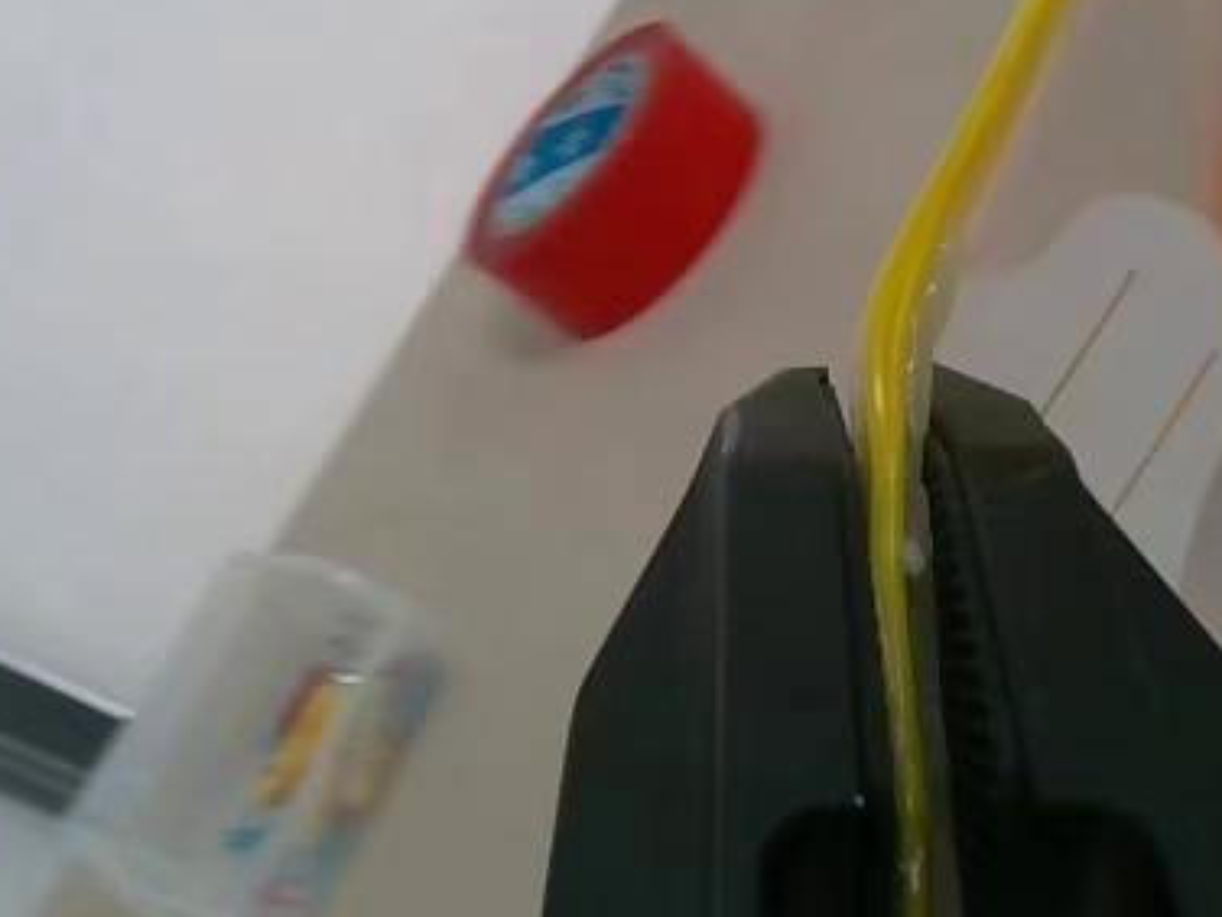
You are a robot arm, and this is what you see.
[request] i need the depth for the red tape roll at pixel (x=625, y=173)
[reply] 15.9 in from the camera.
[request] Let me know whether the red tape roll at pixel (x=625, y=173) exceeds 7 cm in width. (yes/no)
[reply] Yes
